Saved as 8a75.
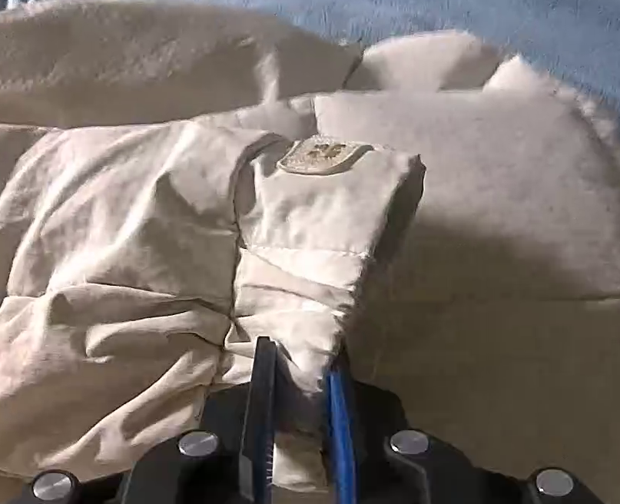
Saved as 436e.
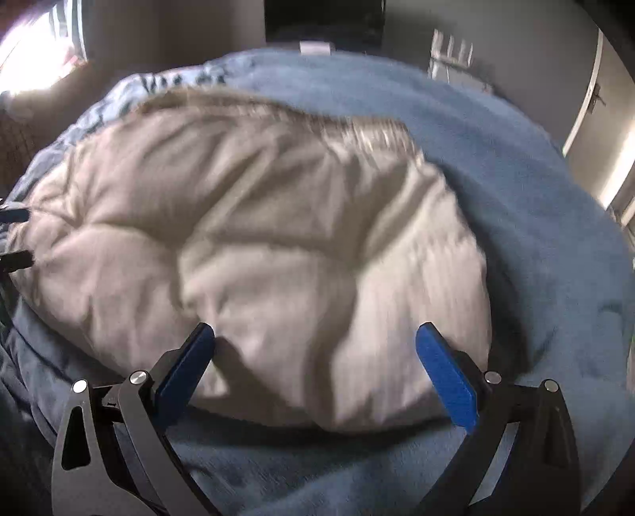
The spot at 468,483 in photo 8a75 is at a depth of 0.066 meters.
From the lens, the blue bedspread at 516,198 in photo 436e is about 0.220 meters away.
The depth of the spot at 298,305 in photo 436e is 0.112 meters.
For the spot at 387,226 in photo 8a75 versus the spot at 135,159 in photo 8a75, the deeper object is the spot at 135,159 in photo 8a75.
